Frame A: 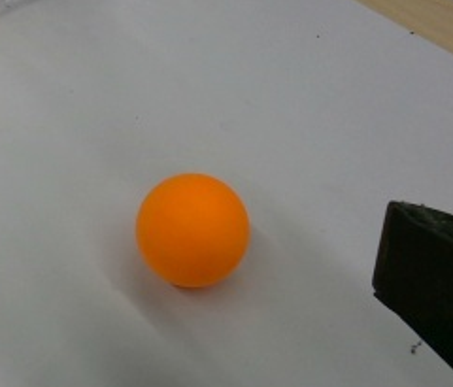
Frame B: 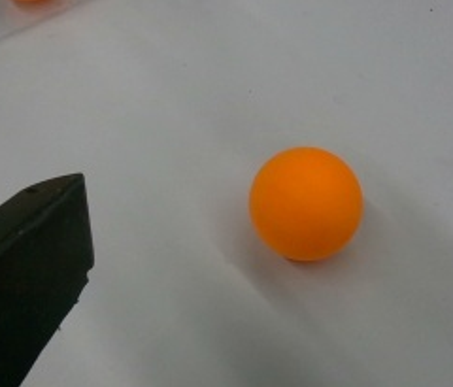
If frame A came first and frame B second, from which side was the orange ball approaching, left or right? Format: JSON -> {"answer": "left"}
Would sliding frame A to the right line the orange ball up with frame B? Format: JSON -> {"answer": "yes"}
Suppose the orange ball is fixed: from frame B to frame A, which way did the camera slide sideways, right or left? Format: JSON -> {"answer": "right"}
